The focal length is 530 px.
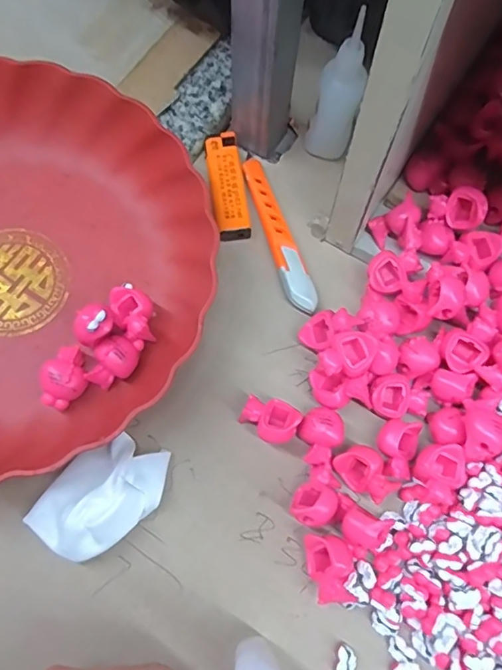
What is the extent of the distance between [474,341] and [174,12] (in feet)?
1.092

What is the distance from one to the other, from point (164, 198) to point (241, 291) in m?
0.078

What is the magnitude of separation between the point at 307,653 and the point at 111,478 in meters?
0.137

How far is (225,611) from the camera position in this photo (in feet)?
0.925

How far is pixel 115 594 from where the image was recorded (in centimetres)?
28.3

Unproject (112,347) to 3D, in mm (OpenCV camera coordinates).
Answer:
(-80, 7, 305)

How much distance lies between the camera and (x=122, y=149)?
13.70 inches

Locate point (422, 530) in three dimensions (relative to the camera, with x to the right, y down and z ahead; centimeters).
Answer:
(9.3, 10.6, 28.6)

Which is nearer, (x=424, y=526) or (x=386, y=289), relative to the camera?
(x=424, y=526)

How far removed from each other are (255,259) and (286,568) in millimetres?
192

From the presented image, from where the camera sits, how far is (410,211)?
1.073ft

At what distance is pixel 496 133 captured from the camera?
1.104ft

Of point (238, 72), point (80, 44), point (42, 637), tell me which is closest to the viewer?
point (42, 637)

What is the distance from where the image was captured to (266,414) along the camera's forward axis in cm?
30.1

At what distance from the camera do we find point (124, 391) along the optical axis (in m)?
0.315

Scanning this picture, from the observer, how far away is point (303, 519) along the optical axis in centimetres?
28.2

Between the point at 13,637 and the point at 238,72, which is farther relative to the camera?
the point at 238,72

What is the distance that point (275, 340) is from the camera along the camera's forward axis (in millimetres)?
336

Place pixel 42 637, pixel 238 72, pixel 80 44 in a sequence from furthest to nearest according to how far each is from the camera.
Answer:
1. pixel 80 44
2. pixel 238 72
3. pixel 42 637

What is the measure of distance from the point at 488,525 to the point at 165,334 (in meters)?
0.210

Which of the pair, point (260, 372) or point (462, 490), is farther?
point (260, 372)

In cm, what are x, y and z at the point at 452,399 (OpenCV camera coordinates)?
(11.6, 3.7, 30.4)

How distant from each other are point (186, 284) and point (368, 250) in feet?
0.403
